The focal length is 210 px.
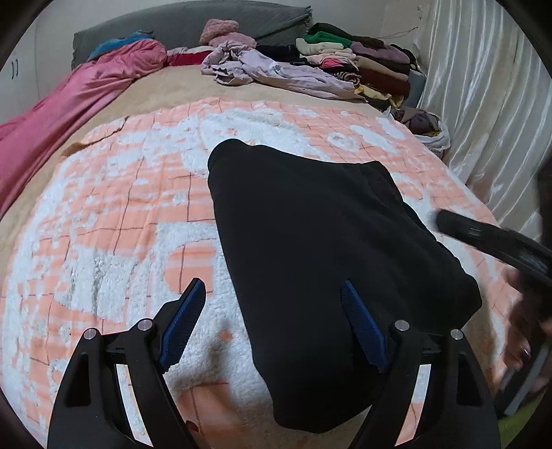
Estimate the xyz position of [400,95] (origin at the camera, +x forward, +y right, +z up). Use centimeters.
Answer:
(128.3, 105.4, 110.1)

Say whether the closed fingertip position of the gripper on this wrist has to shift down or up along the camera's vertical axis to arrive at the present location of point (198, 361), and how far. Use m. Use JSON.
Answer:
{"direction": "down", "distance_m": 0.061}

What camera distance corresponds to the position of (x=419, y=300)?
14.4 centimetres

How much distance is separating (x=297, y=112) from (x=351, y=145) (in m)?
0.173

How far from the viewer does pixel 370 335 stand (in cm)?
7.5

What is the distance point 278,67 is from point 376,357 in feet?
3.179

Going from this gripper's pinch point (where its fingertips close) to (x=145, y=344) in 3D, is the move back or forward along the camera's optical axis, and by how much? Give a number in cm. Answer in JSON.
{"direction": "back", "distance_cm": 7.3}

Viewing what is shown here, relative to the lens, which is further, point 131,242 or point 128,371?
point 131,242

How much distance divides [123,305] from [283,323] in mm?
133

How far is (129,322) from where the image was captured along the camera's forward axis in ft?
0.423

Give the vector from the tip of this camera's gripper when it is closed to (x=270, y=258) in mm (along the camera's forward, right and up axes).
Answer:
(20, -2, 13)

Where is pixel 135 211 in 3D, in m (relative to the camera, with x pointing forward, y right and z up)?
(0.199, -0.154, 0.018)

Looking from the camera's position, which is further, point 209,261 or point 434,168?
point 434,168

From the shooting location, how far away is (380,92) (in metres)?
1.268

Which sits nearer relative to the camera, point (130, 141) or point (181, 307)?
point (181, 307)

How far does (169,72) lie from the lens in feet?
2.718

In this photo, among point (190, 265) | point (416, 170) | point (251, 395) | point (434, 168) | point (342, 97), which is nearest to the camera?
point (251, 395)

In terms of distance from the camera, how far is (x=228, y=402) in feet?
0.352

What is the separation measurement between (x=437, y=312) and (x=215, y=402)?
0.639ft

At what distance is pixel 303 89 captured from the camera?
24.38 inches

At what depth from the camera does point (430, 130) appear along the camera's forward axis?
1065 mm

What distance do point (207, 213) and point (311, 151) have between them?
0.673 feet

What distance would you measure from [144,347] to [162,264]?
0.124m

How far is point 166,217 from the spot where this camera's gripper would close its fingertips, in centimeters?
13.9

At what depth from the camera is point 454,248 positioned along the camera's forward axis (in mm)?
227

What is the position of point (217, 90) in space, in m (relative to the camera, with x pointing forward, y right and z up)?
(0.552, -0.181, 0.433)

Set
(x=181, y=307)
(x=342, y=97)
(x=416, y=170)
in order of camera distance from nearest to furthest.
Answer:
(x=181, y=307) < (x=416, y=170) < (x=342, y=97)
